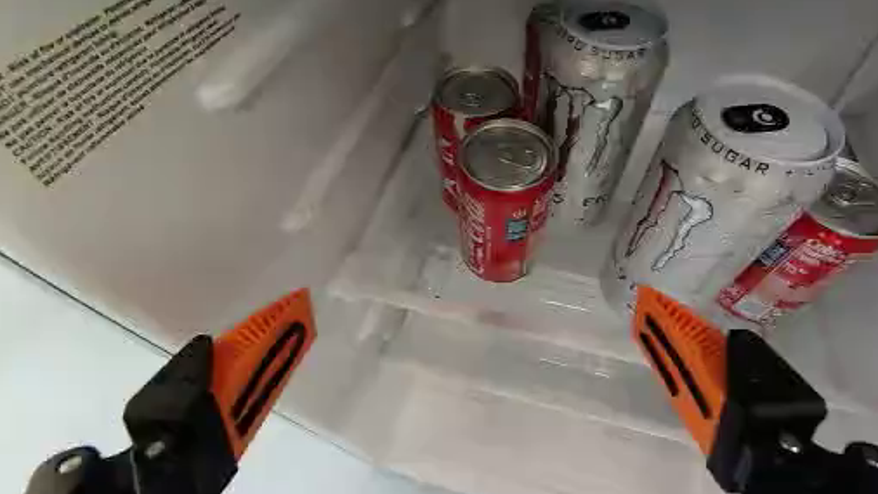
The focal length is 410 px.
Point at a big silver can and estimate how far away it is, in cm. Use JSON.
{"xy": [746, 151], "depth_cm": 15.6}
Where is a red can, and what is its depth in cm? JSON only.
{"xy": [509, 160], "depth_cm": 22.4}
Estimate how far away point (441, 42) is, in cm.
41.9
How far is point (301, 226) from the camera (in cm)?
23.4
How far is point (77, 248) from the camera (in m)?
0.13
